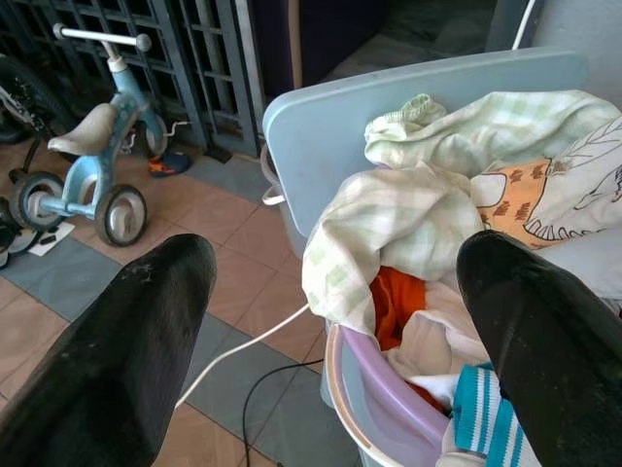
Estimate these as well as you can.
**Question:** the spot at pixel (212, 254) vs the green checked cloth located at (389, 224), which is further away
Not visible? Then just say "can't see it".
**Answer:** the green checked cloth located at (389, 224)

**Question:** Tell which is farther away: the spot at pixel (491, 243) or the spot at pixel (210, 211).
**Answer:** the spot at pixel (210, 211)

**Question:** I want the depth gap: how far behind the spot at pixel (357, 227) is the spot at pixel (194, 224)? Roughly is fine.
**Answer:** roughly 86 cm

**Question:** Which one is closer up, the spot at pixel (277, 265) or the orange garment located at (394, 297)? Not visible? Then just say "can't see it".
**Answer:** the orange garment located at (394, 297)

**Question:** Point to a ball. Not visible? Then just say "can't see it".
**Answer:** can't see it

